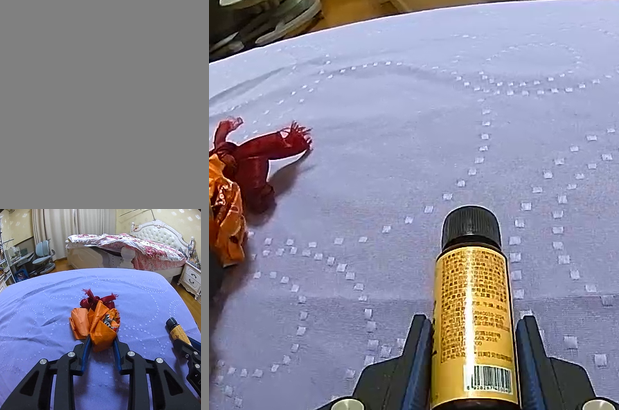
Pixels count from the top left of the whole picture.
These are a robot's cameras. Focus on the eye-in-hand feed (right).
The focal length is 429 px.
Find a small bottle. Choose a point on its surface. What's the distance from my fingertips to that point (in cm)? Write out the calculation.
Where the fingertips would meet: at (479, 342), depth ≈ 12.9 cm
Small bottle: at (473, 325), depth ≈ 10.6 cm
Forward = object depth − fingertip depth = 10.6 − 12.9 = -2.3 cm
Right of the fingertips ≈ -0.2 cm
Down from the fingertips ≈ -1.1 cm
Distance = √(forward² + right² + down²) = √((-2.3)² + (-0.2)² + (-1.1)²) = 2.6 cm
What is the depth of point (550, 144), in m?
0.181
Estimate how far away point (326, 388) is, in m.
0.126
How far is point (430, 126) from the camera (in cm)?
20.5
